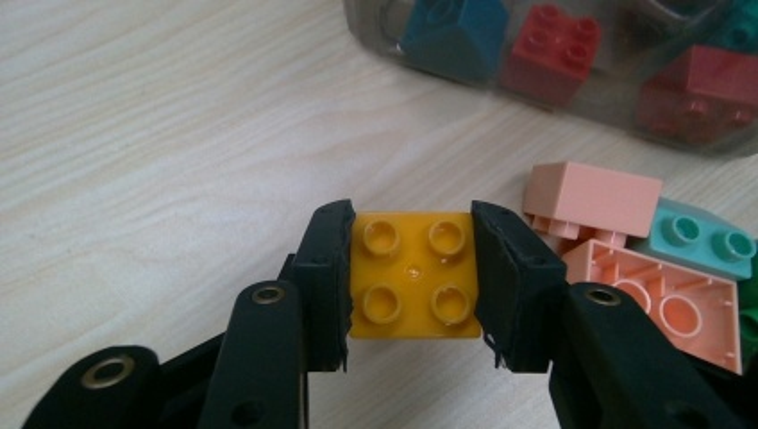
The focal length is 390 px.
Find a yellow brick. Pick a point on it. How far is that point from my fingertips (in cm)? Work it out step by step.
Where the fingertips would meet: at (411, 240), depth ≈ 11.4 cm
Yellow brick: at (412, 279), depth ≈ 9.6 cm
Ahead = object depth − fingertip depth = 9.6 − 11.4 = -1.8 cm
Right of the fingertips ≈ -0.1 cm
Down from the fingertips ≈ 0.9 cm
Total distance = √(ahead² + right² + down²) = √((-1.8)² + (-0.1)² + 0.9²) = 2.0 cm
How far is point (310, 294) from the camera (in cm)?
7.6
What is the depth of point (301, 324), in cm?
6.5
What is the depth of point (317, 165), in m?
0.161
